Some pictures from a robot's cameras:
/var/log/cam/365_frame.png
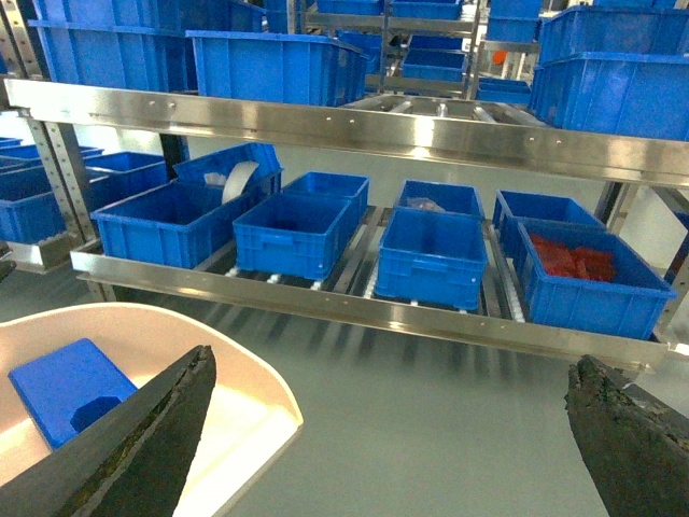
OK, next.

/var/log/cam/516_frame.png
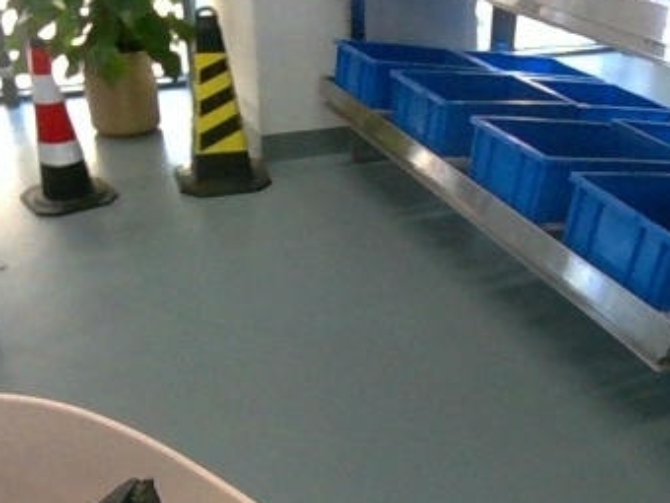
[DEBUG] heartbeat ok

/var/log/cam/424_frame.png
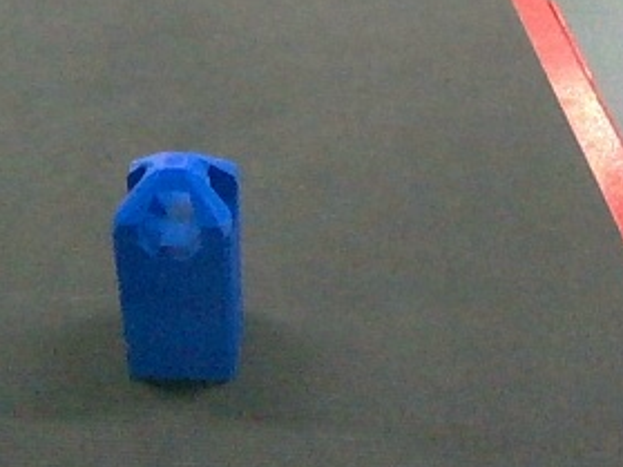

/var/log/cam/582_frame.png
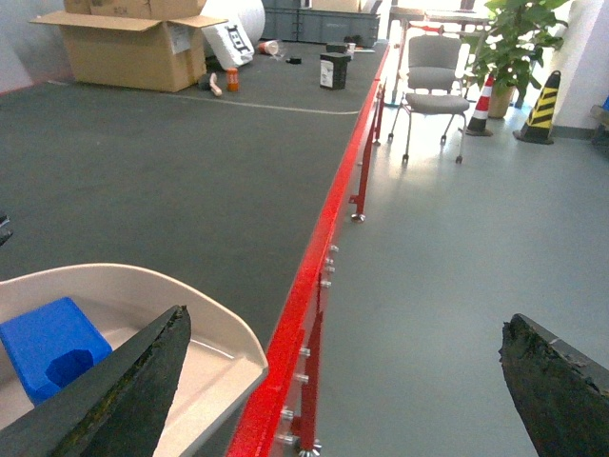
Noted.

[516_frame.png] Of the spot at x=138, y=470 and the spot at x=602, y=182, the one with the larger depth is the spot at x=602, y=182.
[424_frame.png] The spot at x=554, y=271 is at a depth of 45.5 cm.
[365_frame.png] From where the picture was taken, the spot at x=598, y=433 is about 10.8 cm away.
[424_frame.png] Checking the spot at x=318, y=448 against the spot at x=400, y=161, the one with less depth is the spot at x=318, y=448.
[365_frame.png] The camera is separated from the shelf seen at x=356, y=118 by 103.8 cm.
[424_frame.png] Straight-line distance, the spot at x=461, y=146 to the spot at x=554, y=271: 12.6 cm.
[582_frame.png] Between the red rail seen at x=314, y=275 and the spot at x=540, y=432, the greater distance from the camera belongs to the red rail seen at x=314, y=275.
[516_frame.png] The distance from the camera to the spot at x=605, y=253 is 165.1 cm.
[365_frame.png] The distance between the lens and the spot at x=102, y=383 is 25.1 cm.
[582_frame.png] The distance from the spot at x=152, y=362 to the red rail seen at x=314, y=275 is 51.8 cm.
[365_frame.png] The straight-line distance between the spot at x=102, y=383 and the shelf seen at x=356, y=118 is 90.9 cm.
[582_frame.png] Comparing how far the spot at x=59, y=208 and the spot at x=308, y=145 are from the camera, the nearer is the spot at x=59, y=208.
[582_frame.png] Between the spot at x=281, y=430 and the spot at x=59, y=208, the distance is 63.8 cm.
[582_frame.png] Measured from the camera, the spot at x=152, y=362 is 7.9 cm away.
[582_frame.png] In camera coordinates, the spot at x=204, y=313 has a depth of 28.5 cm.
